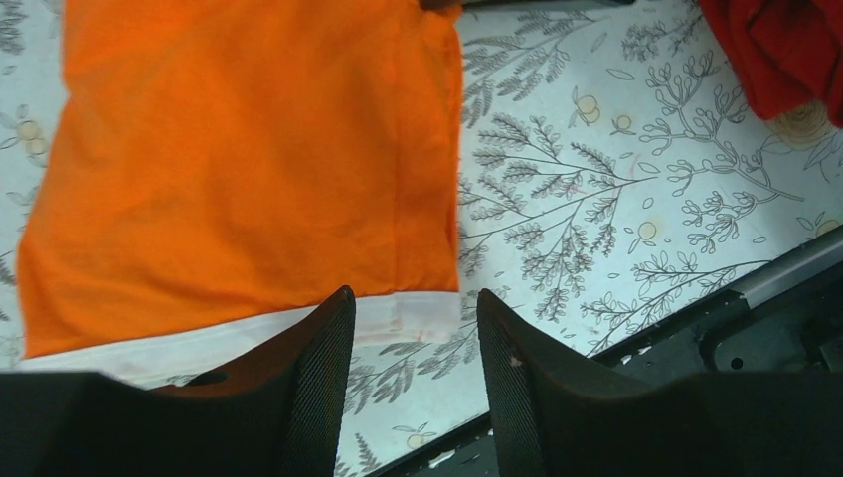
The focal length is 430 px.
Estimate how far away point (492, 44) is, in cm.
20.3
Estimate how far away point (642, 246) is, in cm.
21.4
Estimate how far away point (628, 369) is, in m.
0.220
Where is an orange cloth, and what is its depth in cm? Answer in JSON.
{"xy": [250, 186], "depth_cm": 18.5}
